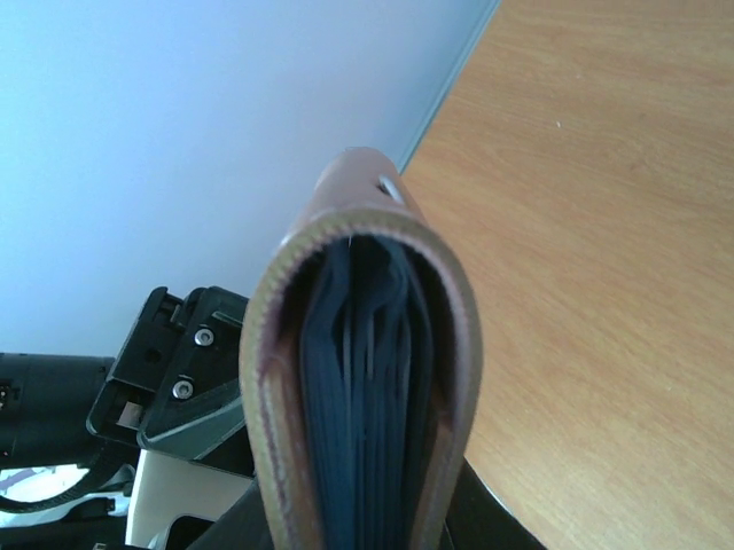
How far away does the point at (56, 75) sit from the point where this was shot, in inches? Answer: 18.9 inches.
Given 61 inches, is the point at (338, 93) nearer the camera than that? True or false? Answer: True.
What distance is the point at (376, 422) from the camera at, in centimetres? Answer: 6.3 centimetres.
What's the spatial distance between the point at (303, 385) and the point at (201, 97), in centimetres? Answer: 59.4 centimetres.
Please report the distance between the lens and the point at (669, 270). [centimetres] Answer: 42.3 centimetres.
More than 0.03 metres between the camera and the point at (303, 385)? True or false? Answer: True.
